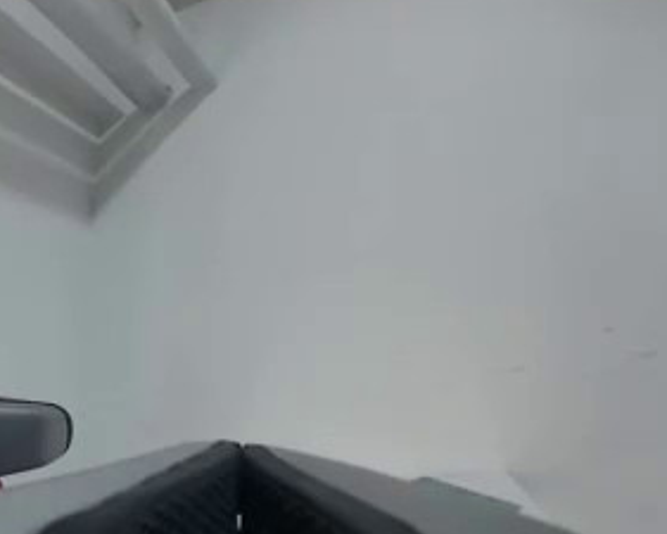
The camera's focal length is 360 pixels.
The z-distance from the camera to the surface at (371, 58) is 43.1 in.
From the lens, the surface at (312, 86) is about 43.3 in away.
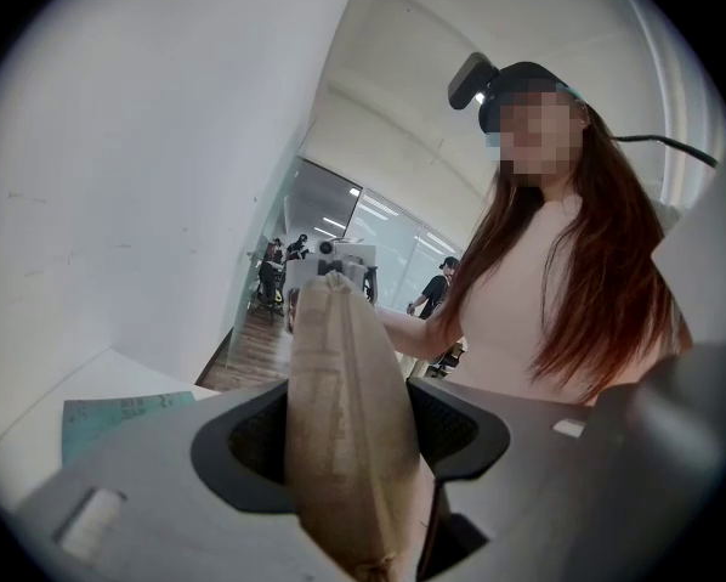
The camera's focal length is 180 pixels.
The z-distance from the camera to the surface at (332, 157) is 84.7 in.
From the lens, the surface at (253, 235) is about 55.1 in away.
